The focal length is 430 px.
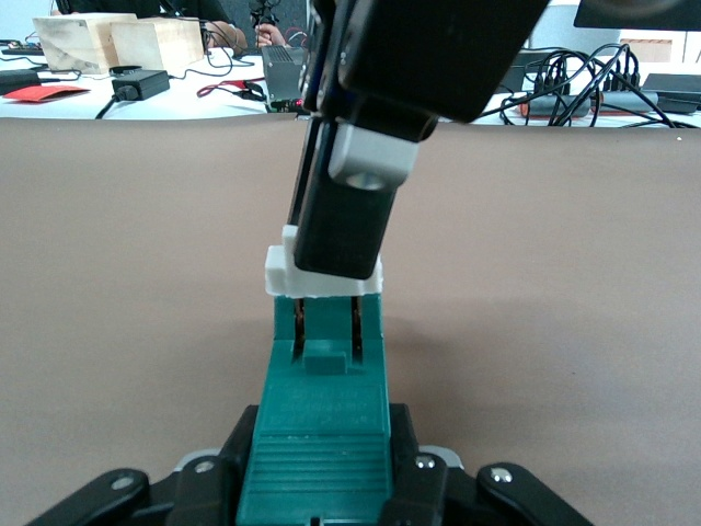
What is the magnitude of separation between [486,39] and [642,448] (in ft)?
0.511

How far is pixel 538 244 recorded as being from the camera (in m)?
0.283

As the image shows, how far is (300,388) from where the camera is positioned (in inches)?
5.46

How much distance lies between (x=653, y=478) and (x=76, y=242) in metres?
0.329

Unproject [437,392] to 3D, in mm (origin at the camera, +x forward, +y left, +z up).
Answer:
(178, -35, -52)

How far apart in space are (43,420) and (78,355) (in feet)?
0.116

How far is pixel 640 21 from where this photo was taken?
69.6 cm

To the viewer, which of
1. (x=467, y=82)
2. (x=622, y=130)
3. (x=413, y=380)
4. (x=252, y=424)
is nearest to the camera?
(x=467, y=82)

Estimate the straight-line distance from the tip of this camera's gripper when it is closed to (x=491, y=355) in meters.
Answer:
0.083

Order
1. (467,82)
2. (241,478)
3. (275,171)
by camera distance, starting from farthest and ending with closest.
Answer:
(275,171) → (241,478) → (467,82)

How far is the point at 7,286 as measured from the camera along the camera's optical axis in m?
0.237

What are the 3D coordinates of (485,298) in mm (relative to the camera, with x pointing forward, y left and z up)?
(233, -72, -17)

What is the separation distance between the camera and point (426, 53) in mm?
88

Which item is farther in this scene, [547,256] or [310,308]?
[547,256]

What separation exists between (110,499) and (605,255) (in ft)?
0.943

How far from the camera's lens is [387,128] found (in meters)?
0.100

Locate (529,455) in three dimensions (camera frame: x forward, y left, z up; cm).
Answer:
(15.4, -6.4, -6.8)

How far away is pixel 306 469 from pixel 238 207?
0.246 m

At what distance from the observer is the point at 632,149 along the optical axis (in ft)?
1.519

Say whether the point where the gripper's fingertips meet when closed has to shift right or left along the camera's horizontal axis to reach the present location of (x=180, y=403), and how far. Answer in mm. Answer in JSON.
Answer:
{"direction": "left", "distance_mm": 60}

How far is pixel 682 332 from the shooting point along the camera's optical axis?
21.1 cm

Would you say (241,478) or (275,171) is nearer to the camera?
(241,478)

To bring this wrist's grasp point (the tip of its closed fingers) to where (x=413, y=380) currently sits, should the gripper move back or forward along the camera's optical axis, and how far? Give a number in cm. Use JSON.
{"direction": "forward", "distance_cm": 1.9}

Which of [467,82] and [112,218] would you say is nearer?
[467,82]

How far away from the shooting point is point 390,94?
9.1 cm

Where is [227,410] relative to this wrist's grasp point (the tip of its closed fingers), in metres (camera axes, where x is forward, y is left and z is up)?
(0.005, 0.040, 0.005)

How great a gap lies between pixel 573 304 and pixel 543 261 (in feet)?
0.144
